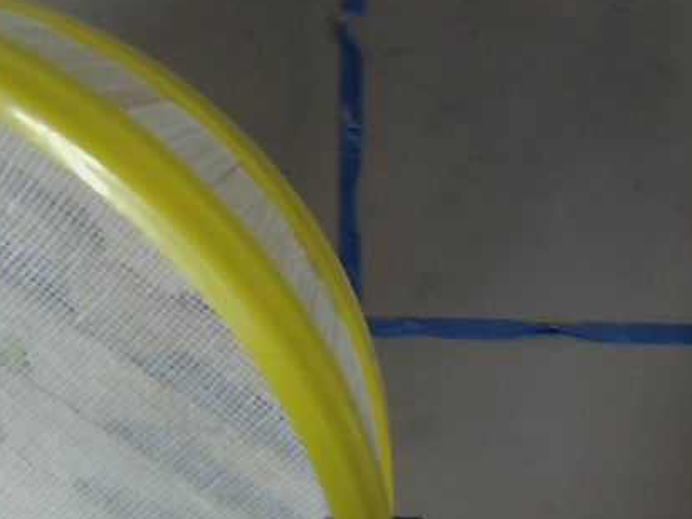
Say the depth of the surface at [652, 293].

approx. 35.4 cm

Okay, how far behind the surface at [160, 440] does the surface at [681, 225] sit?

approx. 19.6 cm

How far does the surface at [190, 449] lie from the point of view of this shot?

approx. 15.2 cm

I'm checking: the surface at [528, 195] further than 40 cm from the camera?

no

Distance of the surface at [113, 353] from camera < 10 cm?

no

